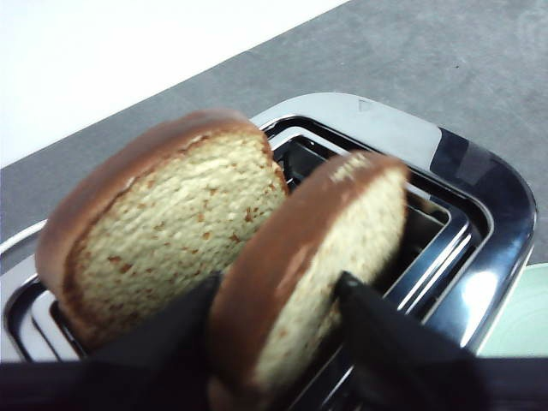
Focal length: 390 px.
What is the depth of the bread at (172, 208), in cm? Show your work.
Actual span ~ 10.0 cm
Endpoints: (47, 287), (269, 147)
Apparent span = sqrt((269 - 47)**2 + (287 - 147)**2) = 262 px
Distance = focal length * actual span / apparent span = 390 * 10.0 / 262 = 14.9 cm
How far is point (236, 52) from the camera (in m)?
0.668
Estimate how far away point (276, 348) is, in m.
0.100
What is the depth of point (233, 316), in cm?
9.9
